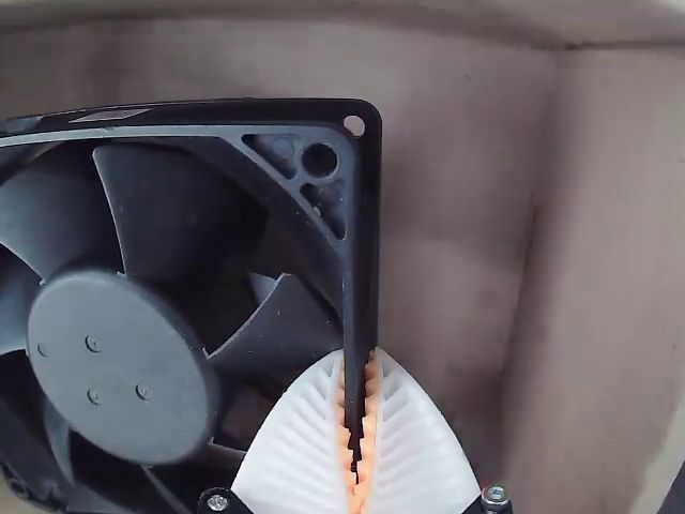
Q1. Any idea how far the surface at (282, 456) is from the surface at (304, 447) in cm? Answer in JSON.
A1. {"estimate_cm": 0.5}

Q2. Any idea how far the surface at (426, 444) is from the surface at (436, 475) in cm? Answer in JSON.
A2. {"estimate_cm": 0.8}

Q3. What's the distance from my viewpoint to the surface at (426, 444) in cm? Answer in JSON.
A3. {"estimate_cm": 11.6}

Q4. What is the depth value of the surface at (282, 456) in cm? Answer in JSON.
A4. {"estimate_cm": 11.2}

Q5. Could you estimate how far the surface at (304, 447) is from the camera in cm? Answer in JSON.
A5. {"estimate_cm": 11.4}

Q6. How far does the camera sit from the surface at (300, 454) in cm? Answer in JSON.
A6. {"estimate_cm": 11.2}

Q7. From the camera, how far is the surface at (436, 475) in cm? Answer in JSON.
A7. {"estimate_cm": 10.9}

